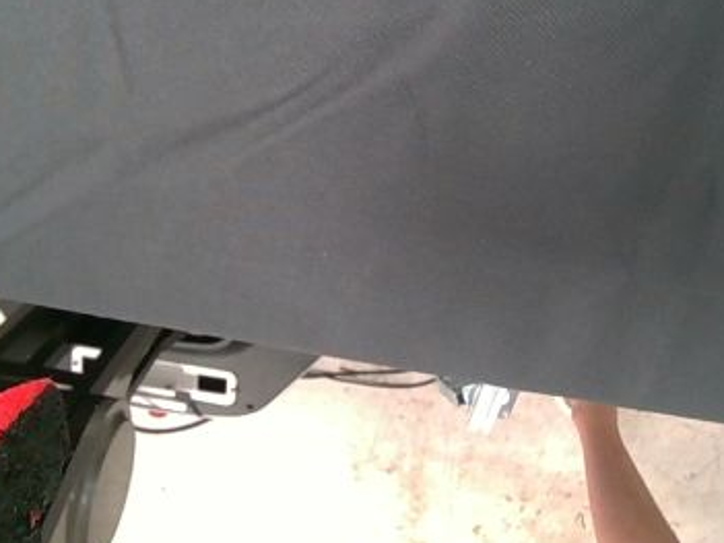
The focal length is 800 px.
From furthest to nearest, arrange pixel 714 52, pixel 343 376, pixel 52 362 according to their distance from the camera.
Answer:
pixel 343 376 > pixel 52 362 > pixel 714 52

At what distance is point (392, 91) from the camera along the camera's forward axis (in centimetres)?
20.3

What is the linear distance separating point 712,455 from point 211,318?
1.404m

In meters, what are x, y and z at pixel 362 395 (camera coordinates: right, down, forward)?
(0.001, 0.222, 1.458)

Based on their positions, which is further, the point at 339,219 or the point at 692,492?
the point at 692,492

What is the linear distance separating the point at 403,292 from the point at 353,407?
1265 mm

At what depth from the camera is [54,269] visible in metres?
0.242

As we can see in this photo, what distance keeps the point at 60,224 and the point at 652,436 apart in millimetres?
1359

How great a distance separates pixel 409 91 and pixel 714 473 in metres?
1.477

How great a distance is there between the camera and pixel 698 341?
0.241m

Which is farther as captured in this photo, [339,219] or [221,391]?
[221,391]

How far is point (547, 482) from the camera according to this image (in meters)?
1.572

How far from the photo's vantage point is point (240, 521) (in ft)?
5.546

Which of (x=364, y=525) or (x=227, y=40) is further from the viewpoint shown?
(x=364, y=525)

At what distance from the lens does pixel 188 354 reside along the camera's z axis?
0.939 metres

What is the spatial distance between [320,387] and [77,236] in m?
1.237

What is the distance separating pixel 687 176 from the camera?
210 millimetres

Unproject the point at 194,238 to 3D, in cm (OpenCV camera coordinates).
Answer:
(-4.8, -1.0, 23.3)

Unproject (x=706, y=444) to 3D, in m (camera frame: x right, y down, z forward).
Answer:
(0.616, 0.309, 1.423)

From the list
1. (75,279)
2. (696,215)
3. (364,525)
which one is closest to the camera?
(696,215)

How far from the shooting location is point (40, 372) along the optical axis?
1.994ft

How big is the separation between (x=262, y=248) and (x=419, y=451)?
135.9 centimetres

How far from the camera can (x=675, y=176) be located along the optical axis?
0.690ft
